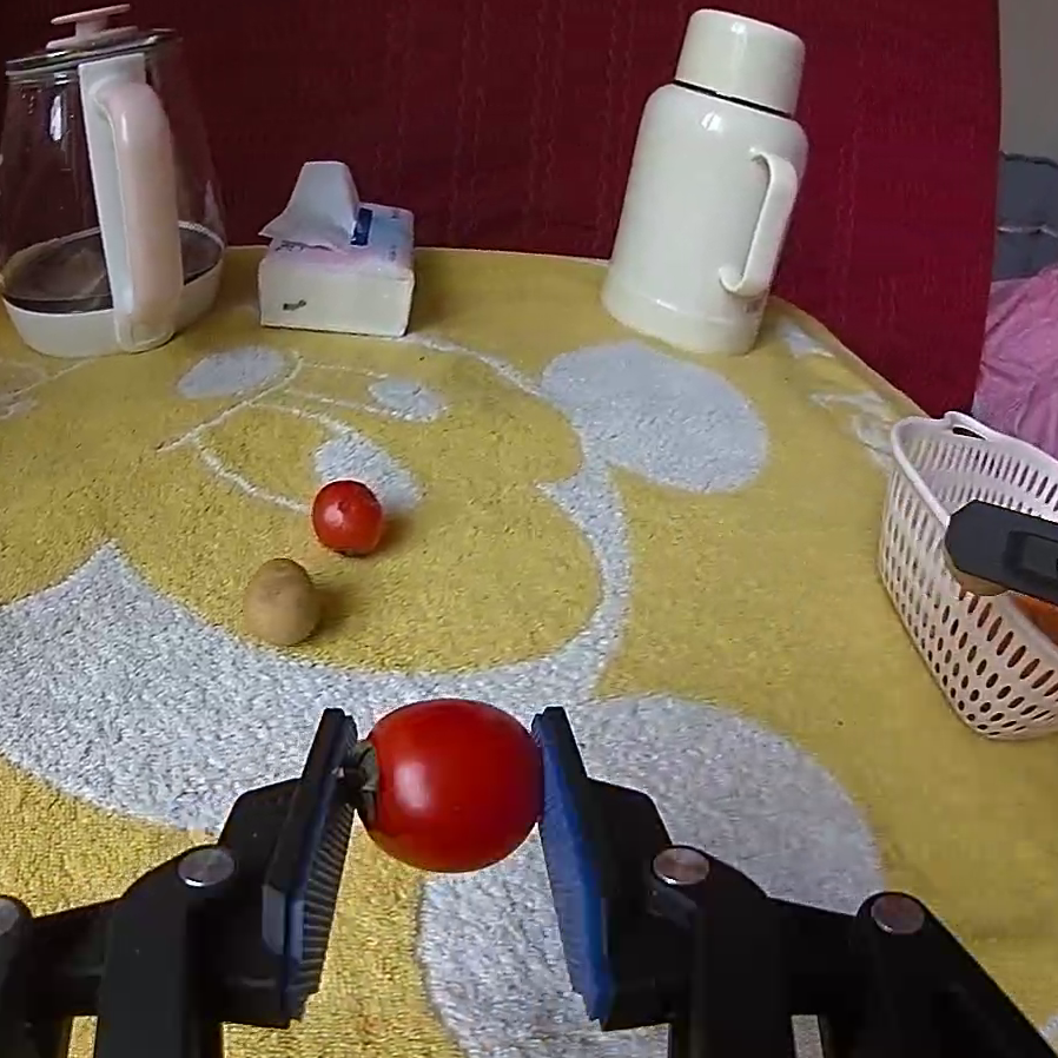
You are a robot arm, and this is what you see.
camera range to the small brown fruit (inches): 9
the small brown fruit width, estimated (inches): 1
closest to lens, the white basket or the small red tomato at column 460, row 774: small red tomato
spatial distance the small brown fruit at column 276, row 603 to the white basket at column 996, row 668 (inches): 10
